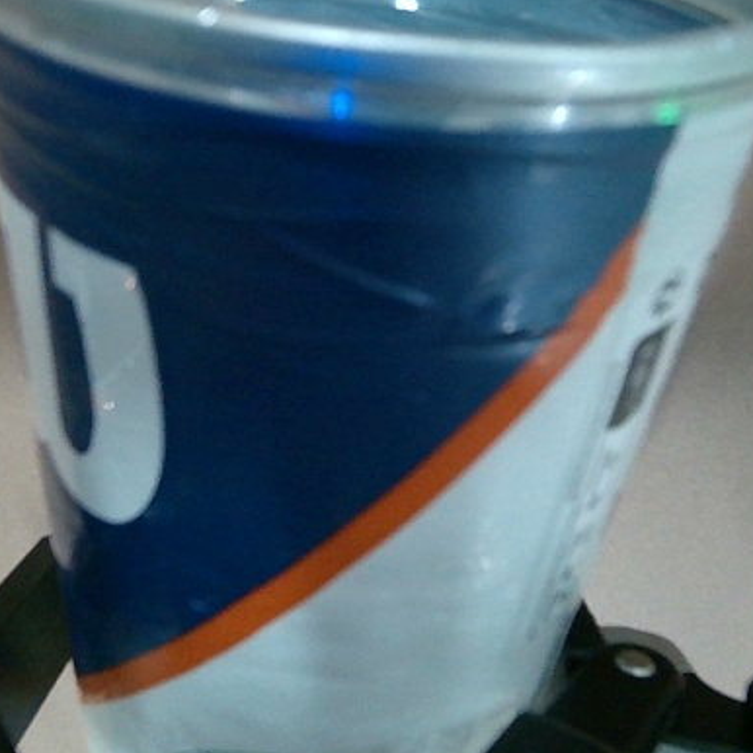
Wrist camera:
Euclidean distance, fingertips → the can at pixel [357, 408]? [cm] 7.7
